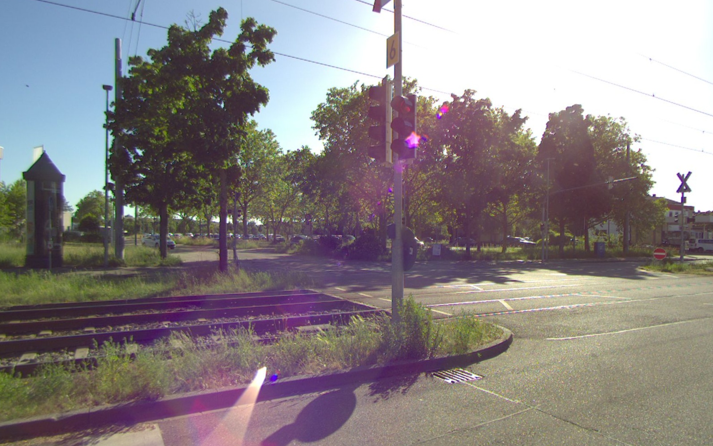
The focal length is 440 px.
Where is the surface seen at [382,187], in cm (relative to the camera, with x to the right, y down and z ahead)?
(243, -319, 4165)

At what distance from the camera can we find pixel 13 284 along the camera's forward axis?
10.4 m

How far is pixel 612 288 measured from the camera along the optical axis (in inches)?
532

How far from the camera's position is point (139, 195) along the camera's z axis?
25191 millimetres

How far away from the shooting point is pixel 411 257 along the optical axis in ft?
19.7

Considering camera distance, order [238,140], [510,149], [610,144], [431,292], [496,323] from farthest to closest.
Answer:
[610,144] → [510,149] → [238,140] → [431,292] → [496,323]

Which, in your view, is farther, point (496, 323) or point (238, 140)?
point (238, 140)

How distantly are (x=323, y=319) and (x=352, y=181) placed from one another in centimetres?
3467

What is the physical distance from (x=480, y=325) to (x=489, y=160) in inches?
1296

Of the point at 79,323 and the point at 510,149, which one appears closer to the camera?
the point at 79,323

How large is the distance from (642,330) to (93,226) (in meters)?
76.0

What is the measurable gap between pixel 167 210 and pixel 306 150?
11.1 m

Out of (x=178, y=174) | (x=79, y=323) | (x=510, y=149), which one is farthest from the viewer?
(x=510, y=149)

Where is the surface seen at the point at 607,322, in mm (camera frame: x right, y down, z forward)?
(4550, 1733, 7989)

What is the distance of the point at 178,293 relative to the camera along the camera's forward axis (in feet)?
36.4

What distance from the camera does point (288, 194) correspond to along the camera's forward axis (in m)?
74.2

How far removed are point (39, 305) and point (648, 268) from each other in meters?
25.7

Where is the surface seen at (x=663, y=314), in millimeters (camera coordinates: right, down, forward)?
(6311, 1801, 9054)

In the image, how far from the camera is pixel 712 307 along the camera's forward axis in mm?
10005

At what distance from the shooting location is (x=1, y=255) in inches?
828

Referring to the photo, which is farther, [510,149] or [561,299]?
[510,149]

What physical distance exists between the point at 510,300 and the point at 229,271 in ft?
26.6

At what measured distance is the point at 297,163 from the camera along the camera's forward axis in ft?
121
